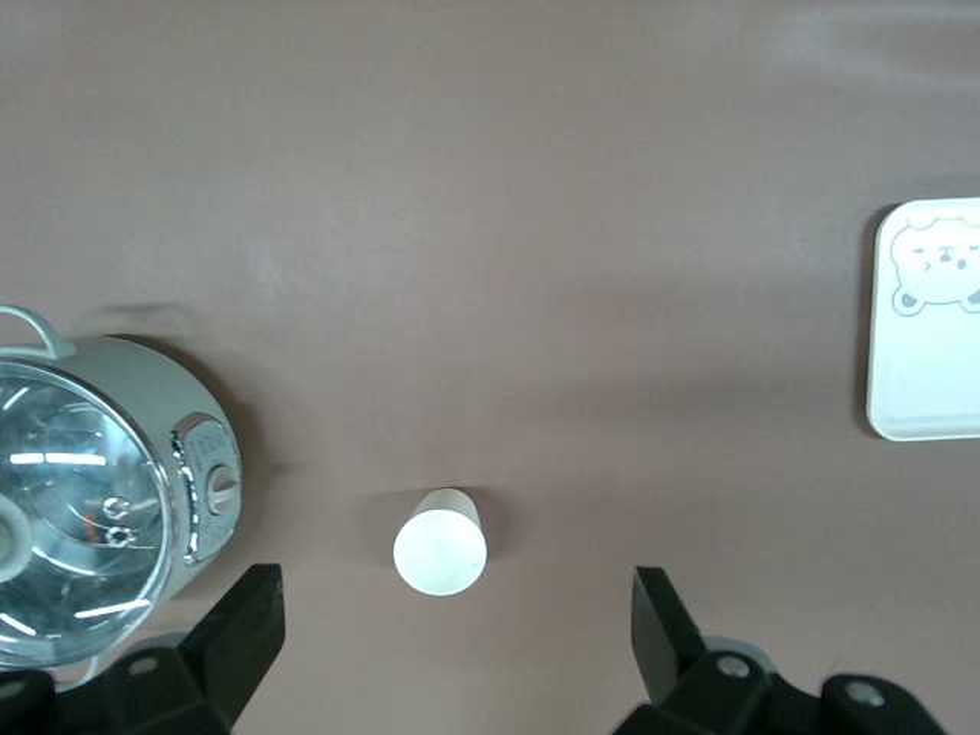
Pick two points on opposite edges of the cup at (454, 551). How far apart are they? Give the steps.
Real size ≈ 7.6 cm
Edge pixels: (409, 519), (482, 572)
Size in pixels = √((482 − 409)² + (572 − 519)²) = 90 px
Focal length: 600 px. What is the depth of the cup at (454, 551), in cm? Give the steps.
Depth = focal length × real size / size in pixels = 600 × 7.6 / 90 = 50.7 cm
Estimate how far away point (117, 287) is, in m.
0.541
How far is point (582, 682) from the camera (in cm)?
60.6
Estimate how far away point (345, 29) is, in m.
0.510
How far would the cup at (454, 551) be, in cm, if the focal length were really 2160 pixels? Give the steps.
Depth = focal length × real size / size in pixels = 2160 × 7.6 / 90 = 182.4 cm
